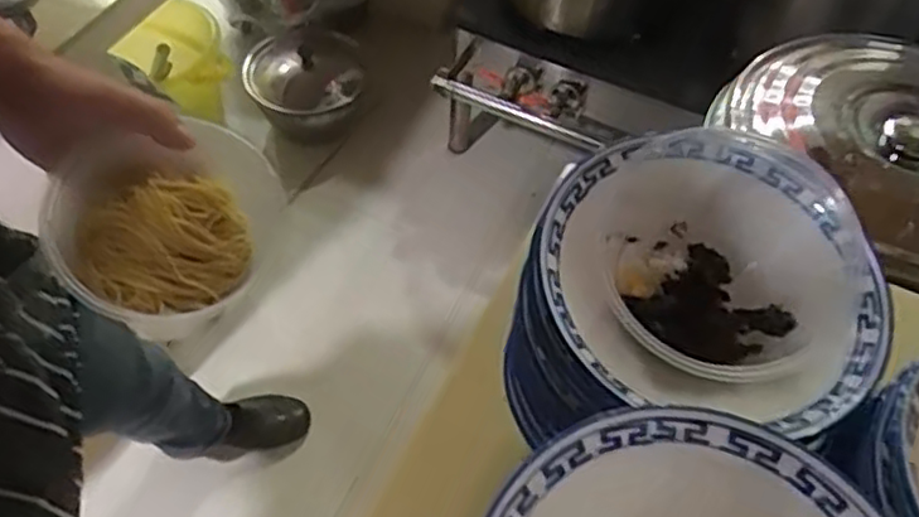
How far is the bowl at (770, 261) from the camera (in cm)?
46.0
